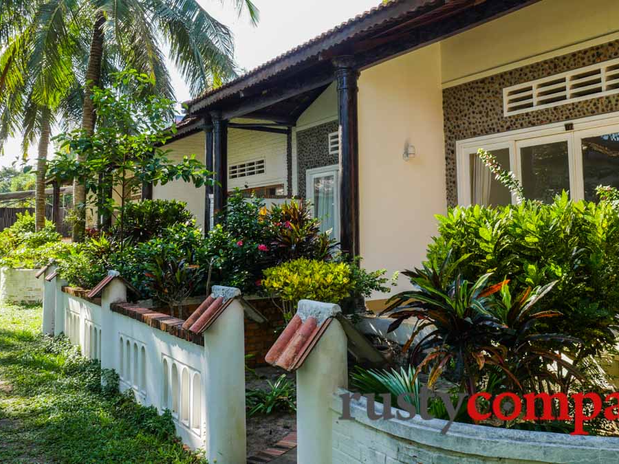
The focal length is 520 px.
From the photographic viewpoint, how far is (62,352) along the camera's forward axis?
7267 millimetres

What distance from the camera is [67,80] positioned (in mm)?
13121

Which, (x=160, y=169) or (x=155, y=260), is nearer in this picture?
(x=155, y=260)

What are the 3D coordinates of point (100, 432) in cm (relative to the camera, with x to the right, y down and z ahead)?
(-173, 166, 447)

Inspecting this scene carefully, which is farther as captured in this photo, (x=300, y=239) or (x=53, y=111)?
(x=53, y=111)

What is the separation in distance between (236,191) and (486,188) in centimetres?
352

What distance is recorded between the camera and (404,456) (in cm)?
249

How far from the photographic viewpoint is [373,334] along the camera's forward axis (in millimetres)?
5399

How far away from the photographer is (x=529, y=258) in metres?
3.31

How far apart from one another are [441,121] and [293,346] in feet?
19.1

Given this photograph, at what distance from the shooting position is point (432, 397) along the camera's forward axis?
323 centimetres

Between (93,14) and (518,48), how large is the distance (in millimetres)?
9711

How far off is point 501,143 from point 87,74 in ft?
30.6

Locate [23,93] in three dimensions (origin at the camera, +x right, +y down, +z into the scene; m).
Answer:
(-8.83, -4.28, 16.89)

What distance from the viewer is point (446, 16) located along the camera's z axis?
5544 mm

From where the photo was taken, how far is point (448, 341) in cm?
287

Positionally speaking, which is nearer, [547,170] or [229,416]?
[229,416]

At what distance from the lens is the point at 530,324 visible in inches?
108

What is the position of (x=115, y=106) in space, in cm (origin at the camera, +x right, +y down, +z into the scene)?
(-265, -172, 738)

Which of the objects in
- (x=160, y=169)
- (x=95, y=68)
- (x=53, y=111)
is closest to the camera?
(x=160, y=169)

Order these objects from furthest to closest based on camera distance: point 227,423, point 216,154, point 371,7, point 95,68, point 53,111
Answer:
point 53,111
point 95,68
point 216,154
point 371,7
point 227,423

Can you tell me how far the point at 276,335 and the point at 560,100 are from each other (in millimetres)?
4670

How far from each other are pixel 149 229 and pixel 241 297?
5.09 metres
